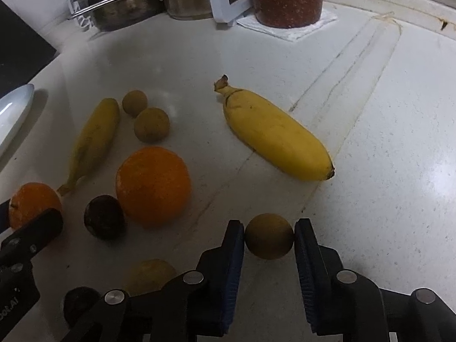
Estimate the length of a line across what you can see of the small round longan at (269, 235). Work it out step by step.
Real span ~ 2.3 cm
Opposite edges: (269, 213), (269, 260)
Span in the image = 260 - 213 = 47 px
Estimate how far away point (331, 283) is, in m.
0.074
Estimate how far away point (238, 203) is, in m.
0.156
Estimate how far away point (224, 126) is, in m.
0.197
